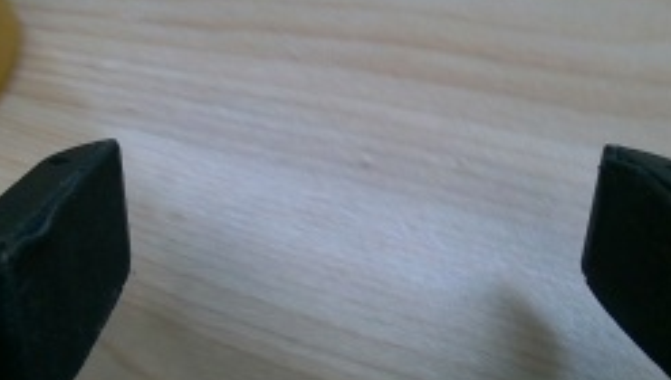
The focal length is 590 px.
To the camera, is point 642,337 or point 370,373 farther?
point 370,373

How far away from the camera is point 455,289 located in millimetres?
116

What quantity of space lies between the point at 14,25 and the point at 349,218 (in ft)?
0.304

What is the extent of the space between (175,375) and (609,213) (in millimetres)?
77

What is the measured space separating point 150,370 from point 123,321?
0.42 inches

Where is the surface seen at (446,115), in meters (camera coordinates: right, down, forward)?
(0.025, -0.017, 0.134)

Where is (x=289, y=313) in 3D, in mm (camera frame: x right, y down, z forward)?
(-9, 23, 113)

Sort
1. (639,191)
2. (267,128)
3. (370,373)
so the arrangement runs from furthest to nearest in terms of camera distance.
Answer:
1. (267,128)
2. (370,373)
3. (639,191)

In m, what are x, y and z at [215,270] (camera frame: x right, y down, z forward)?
(-0.023, 0.016, 0.116)

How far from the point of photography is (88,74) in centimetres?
13.5

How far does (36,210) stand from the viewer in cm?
7.0

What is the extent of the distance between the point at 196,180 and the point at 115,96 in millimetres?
30

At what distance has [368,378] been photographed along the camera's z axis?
10.8cm

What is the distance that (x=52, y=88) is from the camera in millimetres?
133

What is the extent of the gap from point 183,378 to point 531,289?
6.7cm

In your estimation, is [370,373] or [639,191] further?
[370,373]

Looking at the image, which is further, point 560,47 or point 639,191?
point 560,47

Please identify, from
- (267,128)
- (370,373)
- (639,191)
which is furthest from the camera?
(267,128)

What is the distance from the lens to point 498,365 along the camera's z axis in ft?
0.362

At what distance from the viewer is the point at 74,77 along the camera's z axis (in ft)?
0.442

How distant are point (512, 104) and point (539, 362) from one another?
57 mm

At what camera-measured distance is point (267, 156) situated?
0.128m

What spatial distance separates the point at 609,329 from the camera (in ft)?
0.375
